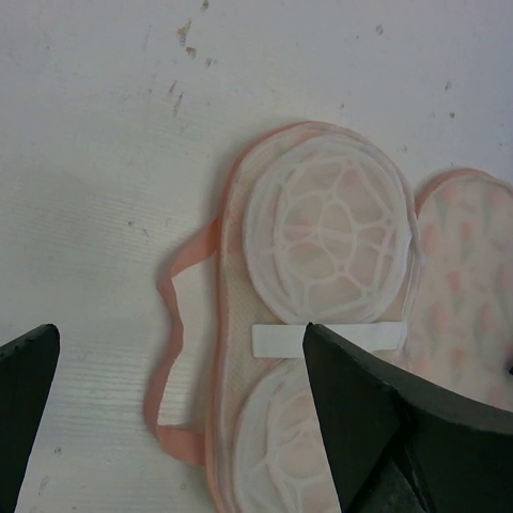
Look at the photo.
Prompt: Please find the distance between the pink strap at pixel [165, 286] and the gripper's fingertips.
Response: 5.7 in.

